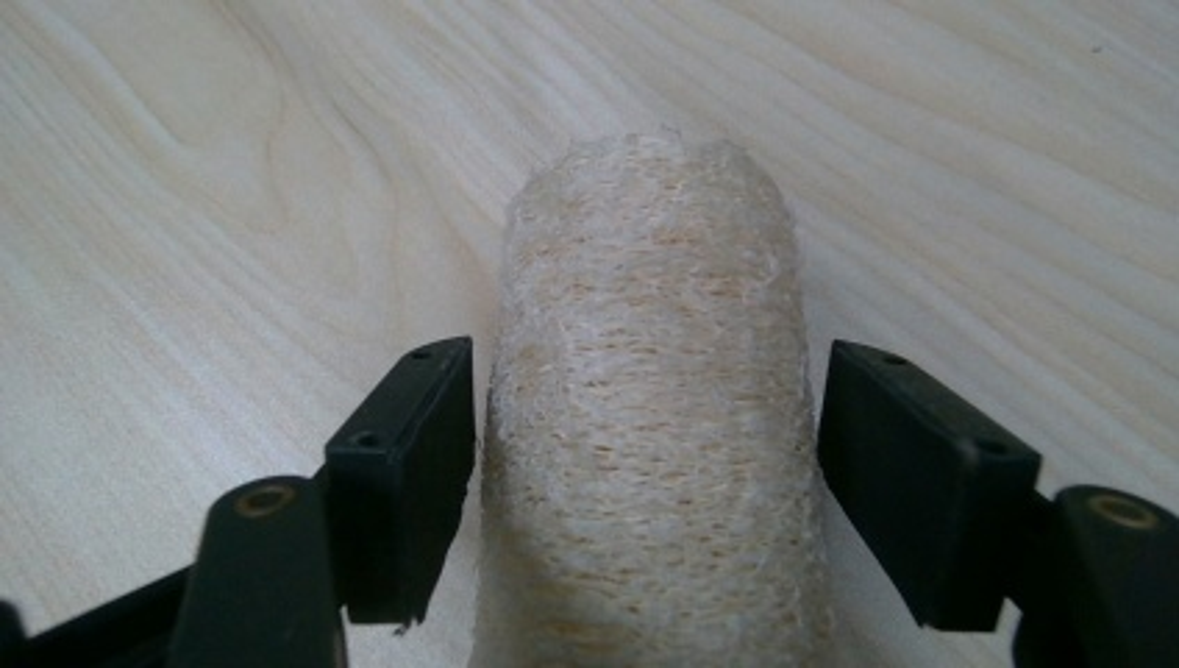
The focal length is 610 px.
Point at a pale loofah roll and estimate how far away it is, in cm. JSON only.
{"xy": [652, 566], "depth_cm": 6.6}
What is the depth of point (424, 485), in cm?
7.2
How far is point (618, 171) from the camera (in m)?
0.081
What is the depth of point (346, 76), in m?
0.142
